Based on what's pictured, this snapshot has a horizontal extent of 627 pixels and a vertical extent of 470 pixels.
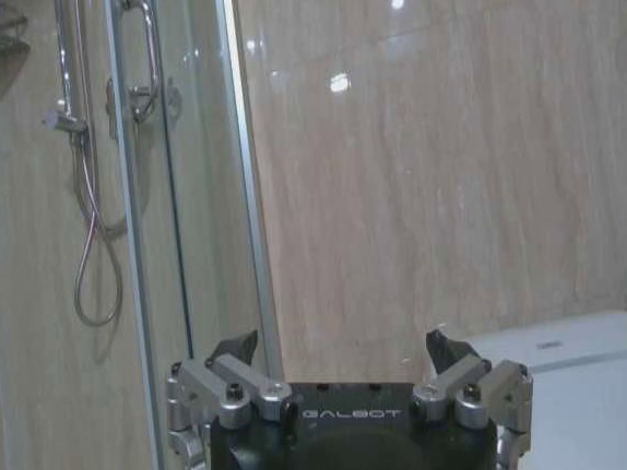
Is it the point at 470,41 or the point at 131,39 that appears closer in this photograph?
the point at 131,39

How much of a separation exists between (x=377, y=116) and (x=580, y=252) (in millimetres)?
565

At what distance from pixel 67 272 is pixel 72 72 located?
17.38 inches

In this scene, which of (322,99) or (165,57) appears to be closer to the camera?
(165,57)

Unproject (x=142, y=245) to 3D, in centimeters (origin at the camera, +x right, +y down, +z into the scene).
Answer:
(-24.6, 1.1, 51.8)

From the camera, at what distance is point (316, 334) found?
911 mm

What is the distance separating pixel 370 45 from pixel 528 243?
1.830 ft

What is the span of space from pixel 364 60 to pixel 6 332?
1.231 metres

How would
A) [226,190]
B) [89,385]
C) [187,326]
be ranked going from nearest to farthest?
[187,326] → [226,190] → [89,385]

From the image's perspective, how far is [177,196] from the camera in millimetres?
597

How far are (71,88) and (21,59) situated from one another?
0.263 meters

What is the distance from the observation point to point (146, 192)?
0.562m

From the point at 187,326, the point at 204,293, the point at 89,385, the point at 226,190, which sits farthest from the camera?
the point at 89,385

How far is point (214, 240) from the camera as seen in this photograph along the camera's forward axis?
74.1cm

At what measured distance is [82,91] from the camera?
1.062 metres

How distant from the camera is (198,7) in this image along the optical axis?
35.71 inches

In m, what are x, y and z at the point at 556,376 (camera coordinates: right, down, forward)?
(0.362, 0.159, 0.514)

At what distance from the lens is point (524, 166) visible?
2.869 feet

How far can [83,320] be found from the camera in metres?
1.059

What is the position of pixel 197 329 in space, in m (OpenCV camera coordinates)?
(-0.189, 0.115, 0.583)

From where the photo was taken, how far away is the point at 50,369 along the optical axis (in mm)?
1084

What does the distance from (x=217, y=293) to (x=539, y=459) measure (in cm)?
57.9

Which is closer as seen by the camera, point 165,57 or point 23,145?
point 165,57
